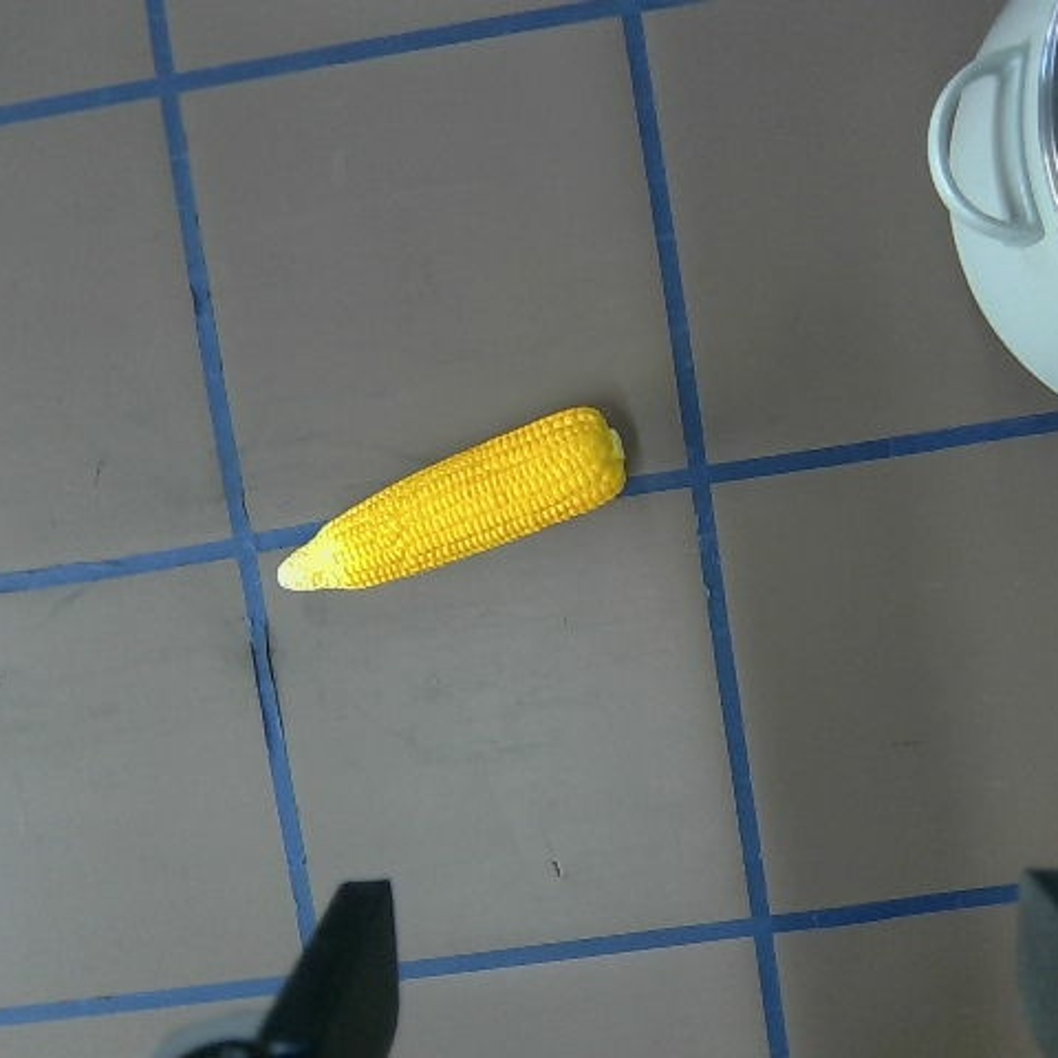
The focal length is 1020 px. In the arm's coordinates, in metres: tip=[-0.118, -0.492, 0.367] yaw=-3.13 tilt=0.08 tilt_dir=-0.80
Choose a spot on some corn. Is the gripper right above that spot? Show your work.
Corn: at (547, 472)
Spot straight below the gripper: (681, 608)
Offset right in the picture ≈ -0.063 m
Offset up in the picture ≈ 0.070 m
Picture right, in the arm's axes = (cos(yaw), sin(yaw)) = (cos(-3.13), sin(-3.13)) = (-1.000, -0.012)
Picture up, in the arm's axes = (-sin(yaw), cos(yaw)) = (0.012, -1.000)
Move = offset right · picture right + offset up · picture up = -0.063 · (-1.000, -0.012) + 0.070 · (0.012, -1.000) = (0.064, -0.069) m
Goal = tip + move = (-0.118, -0.492) + (0.064, -0.069) = (-0.054, -0.561) m
Distance to move = √(0.064² + (-0.069)²) = 0.094 m
Lined up (within 0.02 m)? 0.094 ≥ 0.02, so no
